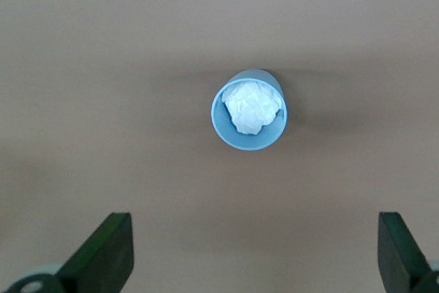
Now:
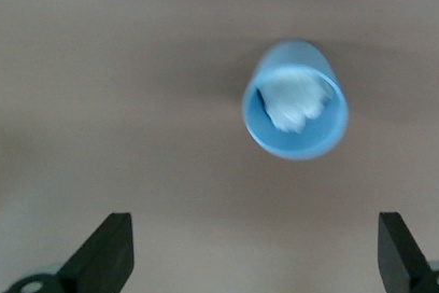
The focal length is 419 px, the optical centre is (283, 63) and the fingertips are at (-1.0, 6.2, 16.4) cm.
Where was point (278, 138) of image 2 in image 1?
[240, 139]
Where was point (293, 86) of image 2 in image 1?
[250, 96]
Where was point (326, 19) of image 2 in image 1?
[277, 52]
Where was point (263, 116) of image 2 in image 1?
[228, 124]
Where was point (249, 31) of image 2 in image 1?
[219, 64]
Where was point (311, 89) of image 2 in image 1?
[264, 99]
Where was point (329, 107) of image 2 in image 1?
[279, 114]
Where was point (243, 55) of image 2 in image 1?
[215, 83]
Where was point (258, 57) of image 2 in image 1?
[227, 84]
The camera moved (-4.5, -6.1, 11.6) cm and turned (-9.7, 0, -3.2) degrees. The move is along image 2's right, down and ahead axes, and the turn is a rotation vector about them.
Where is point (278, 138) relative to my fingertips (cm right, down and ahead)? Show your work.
In image 1: (240, 139)
Lens distortion: small
Without the rotation = (240, 139) rotated by (9.7, 0, 3.2) degrees = (239, 65)
Shift in y = 65 - 138 = -73 px
Pixels from centre = 65 - 63 = 2 px
Depth = (focal length × move down - pixels from centre × move ahead) / shift = (419 × (-6.1) - 2 × 11.6) / (-73) = (-2555.9 - 23.2) / (-73) = -2579.1 / (-73) = 35.3 cm
Right of the camera = (x - centre x) × depth / focal length = (278 - 283) × 35.3 / 419 = -0.4 cm
Down from the camera = (y - centre y) × depth / focal length = (138 - 63) × 35.3 / 419 = 6.3 cm
From the fingertips = (right, down, depth) - fingertips = (-0.4, 6.3, 35.3) - (-1.0, 6.2, 16.4) = (0.6, 0.1, 18.9) cm
Would closing now pinch that exact spot? no
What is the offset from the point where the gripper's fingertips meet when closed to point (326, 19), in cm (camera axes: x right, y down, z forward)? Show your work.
In image 1: (277, 52)
Lens distortion: small
Without the rotation = (277, 52) rotated by (9.7, 0, 3.2) degrees = (280, -20)
Shift in x = 280 - 326 = -46 px
Pixels from centre = 280 - 283 = -3 px
Depth = (focal length × move right - pixels from centre × move ahead) / shift = (419 × (-4.5) - (-3) × 11.6) / (-46) = (-1885.5 - (-34.8)) / (-46) = -1850.7 / (-46) = 40.2 cm
Right of the camera = (x - centre x) × depth / focal length = (326 - 283) × 40.2 / 419 = 4.1 cm
Down from the camera = (y - centre y) × depth / focal length = (19 - 63) × 40.2 / 419 = -4.2 cm
From the fingertips = (right, down, depth) - fingertips = (4.1, -4.2, 40.2) - (-1.0, 6.2, 16.4) = (5.1, -10.4, 23.8) cm
Would closing now pinch that exact spot? no
